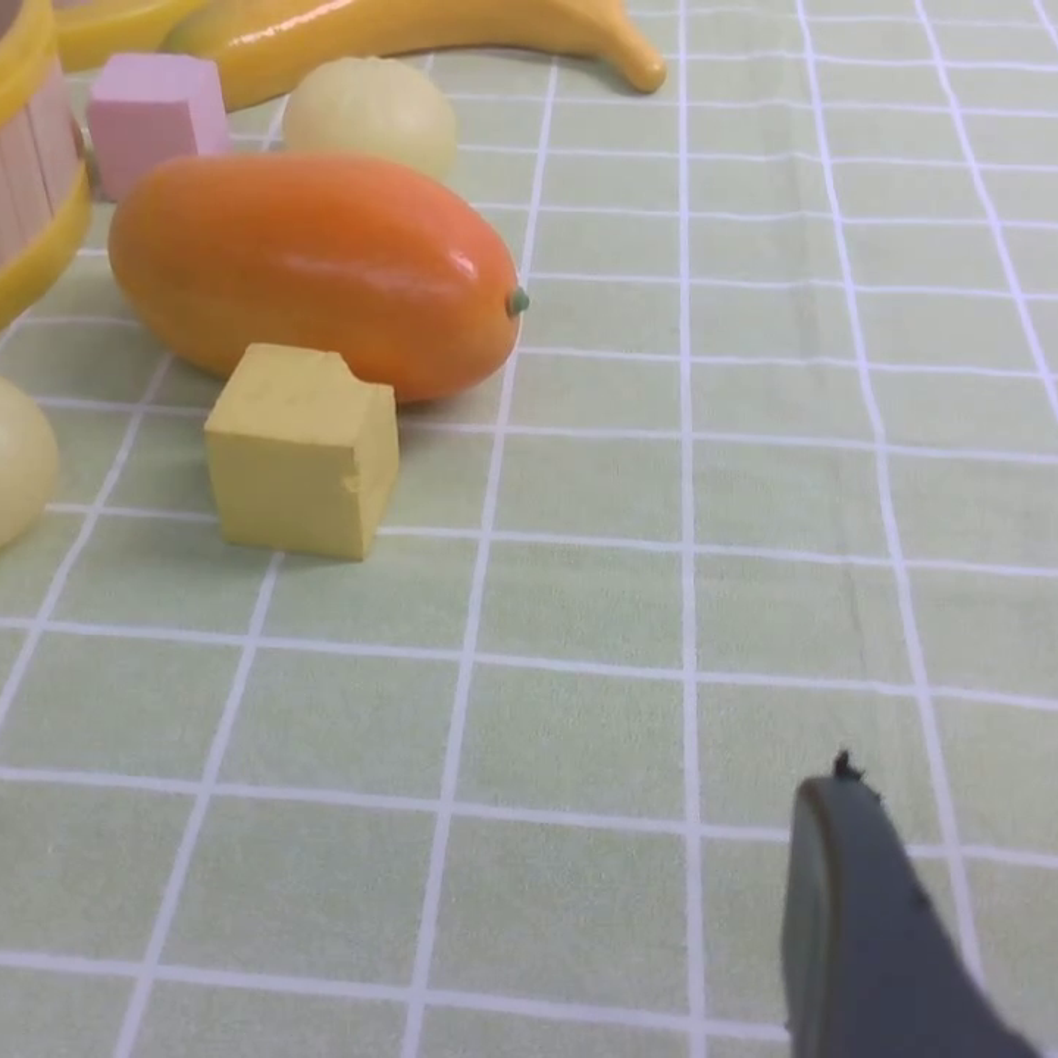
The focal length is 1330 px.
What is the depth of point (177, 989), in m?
0.23
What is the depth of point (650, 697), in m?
0.28
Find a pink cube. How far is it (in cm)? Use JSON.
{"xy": [156, 100], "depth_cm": 41.3}
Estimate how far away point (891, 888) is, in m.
0.09
